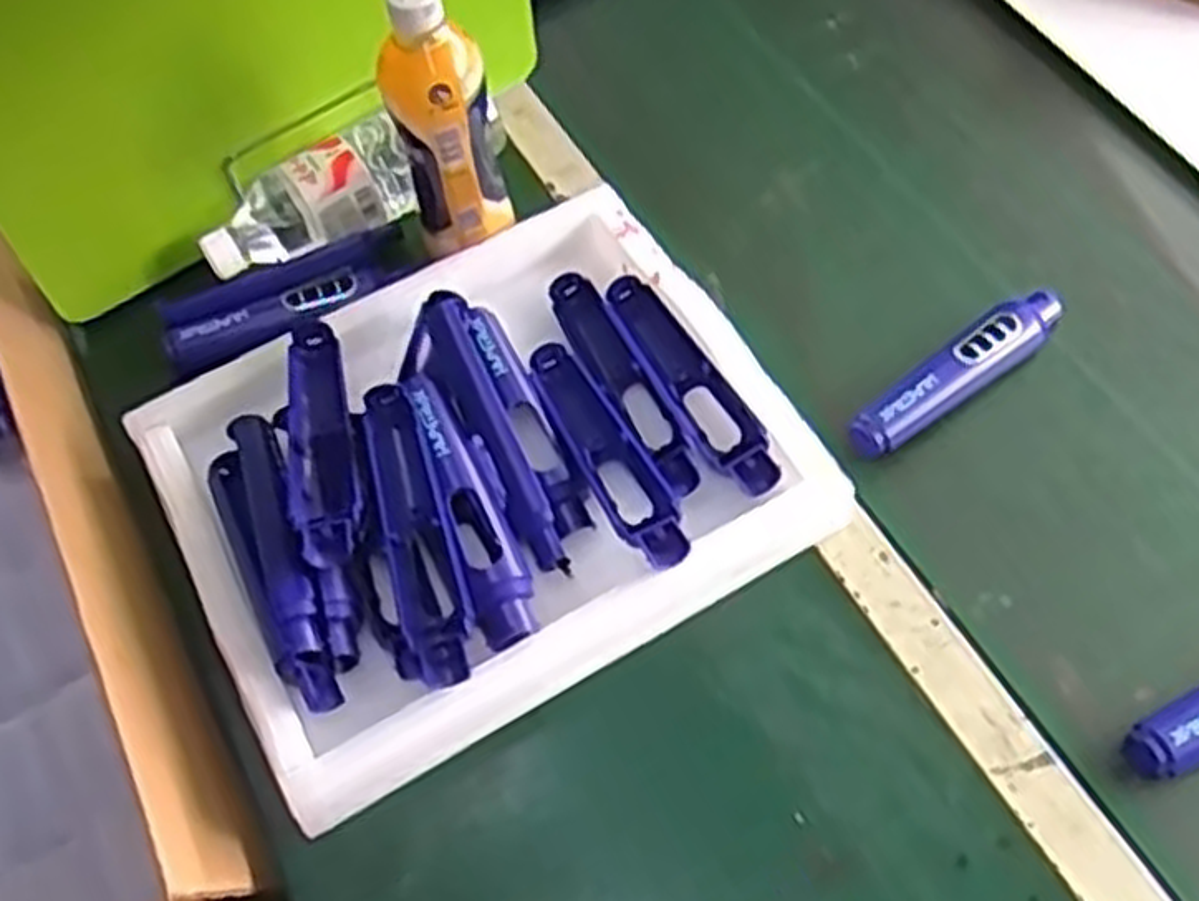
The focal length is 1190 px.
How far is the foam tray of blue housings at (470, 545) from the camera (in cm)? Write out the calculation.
Edge pixels: (210, 631), (756, 358)
Actual size ≈ 36.3 cm
Apparent size = √((756 - 210)² + (631 - 358)²) = 610 px
Depth = focal length × actual size / apparent size = 1190 × 36.3 / 610 = 70.8 cm
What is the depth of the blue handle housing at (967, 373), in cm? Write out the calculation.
Edge pixels: (852, 446), (1060, 298)
Actual size ≈ 16.1 cm
Apparent size = √((1060 - 852)² + (446 - 298)²) = 255 px
Depth = focal length × actual size / apparent size = 1190 × 16.1 / 255 = 75.1 cm
